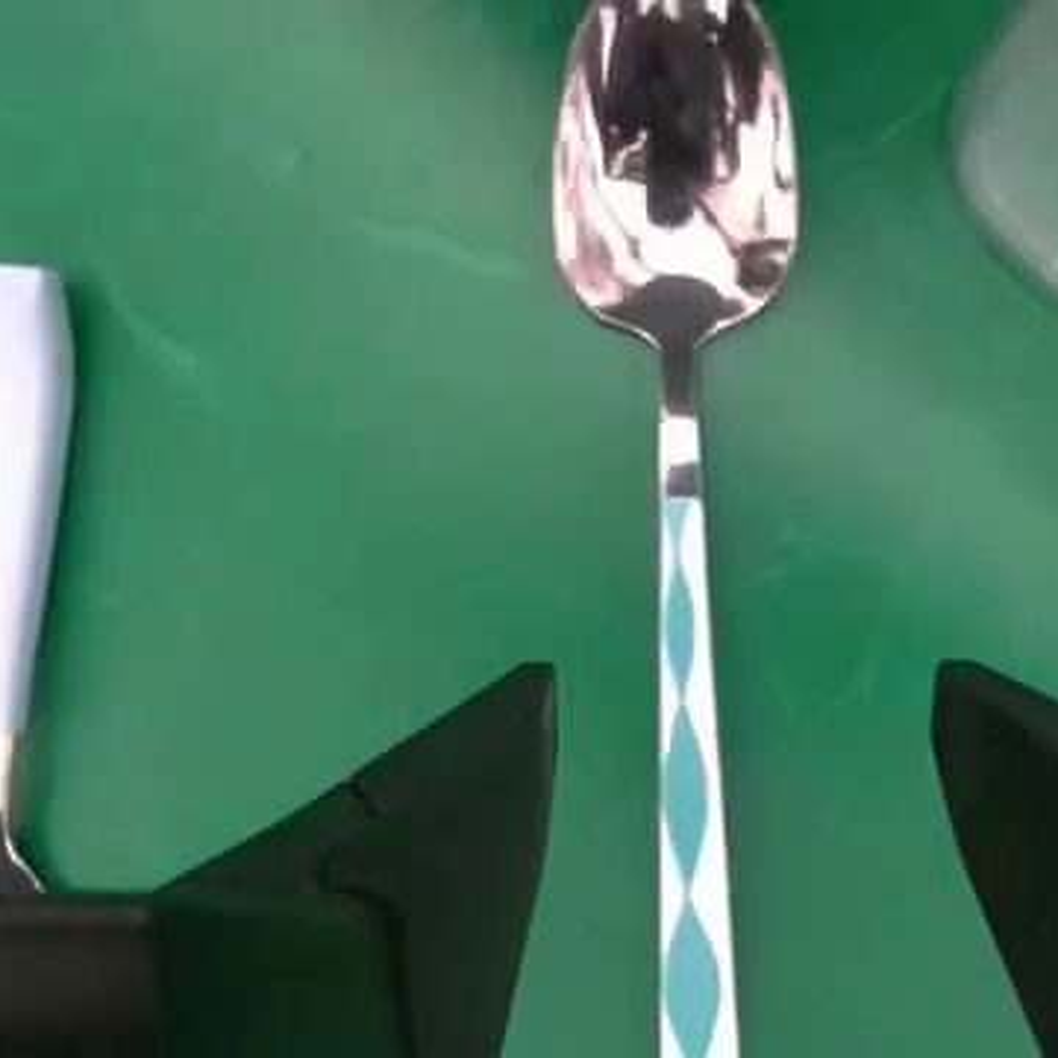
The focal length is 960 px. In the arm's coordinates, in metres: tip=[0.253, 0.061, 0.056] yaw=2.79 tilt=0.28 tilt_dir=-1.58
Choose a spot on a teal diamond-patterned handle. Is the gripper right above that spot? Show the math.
Teal diamond-patterned handle: at (677, 621)
Going straight down, the gripper lands at: (743, 604)
Offset right in the picture ≈ -0.011 m
Offset up in the picture ≈ -0.001 m
Picture right, in the arm's axes = (cos(yaw), sin(yaw)) = (cos(2.79), sin(2.79)) = (-0.939, 0.344)
Picture up, in the arm's axes = (-sin(yaw), cos(yaw)) = (-0.344, -0.939)
Move = offset right × picture right + offset up × picture up = -0.011 × (-0.939, 0.344) + (-0.001) × (-0.344, -0.939) = (0.011, -0.003) m
Goal = tip + move = (0.253, 0.061) + (0.011, -0.003) = (0.264, 0.058) m
Length of the move = √(0.011² + (-0.003)²) = 0.011 m
Lined up (within 0.02 m)? 0.011 < 0.02, so yes
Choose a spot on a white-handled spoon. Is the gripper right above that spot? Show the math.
White-handled spoon: at (16, 501)
Going straight down, the gripper lands at: (743, 604)
Offset right in the picture ≈ -0.133 m
Offset up in the picture ≈ 0.018 m
Picture right, in the arm's axes = (cos(yaw), sin(yaw)) = (cos(2.79), sin(2.79)) = (-0.939, 0.344)
Picture up, in the arm's axes = (-sin(yaw), cos(yaw)) = (-0.344, -0.939)
Move = offset right × picture right + offset up × picture up = -0.133 × (-0.939, 0.344) + 0.018 × (-0.344, -0.939) = (0.119, -0.063) m
Goal = tip + move = (0.253, 0.061) + (0.119, -0.063) = (0.372, -0.002) m
Length of the move = √(0.119² + (-0.063)²) = 0.135 m
Lined up (within 0.02 m)? 0.135 ≥ 0.02, so no
